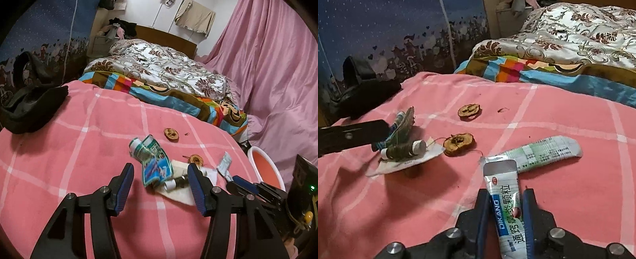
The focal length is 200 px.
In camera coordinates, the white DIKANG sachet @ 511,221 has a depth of 0.10 m.
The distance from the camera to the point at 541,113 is 0.20 m.
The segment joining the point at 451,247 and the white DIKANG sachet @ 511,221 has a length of 0.05 m.
